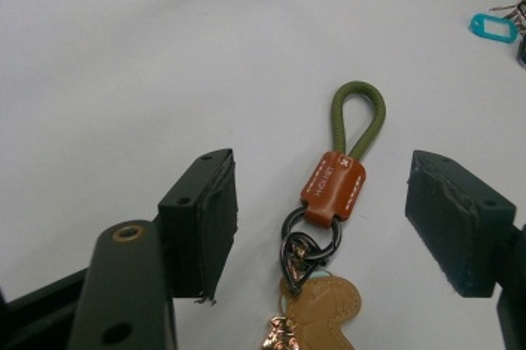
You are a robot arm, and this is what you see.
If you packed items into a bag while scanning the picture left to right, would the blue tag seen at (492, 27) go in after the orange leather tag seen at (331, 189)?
yes
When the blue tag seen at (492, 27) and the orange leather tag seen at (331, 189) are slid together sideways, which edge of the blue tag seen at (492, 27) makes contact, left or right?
left
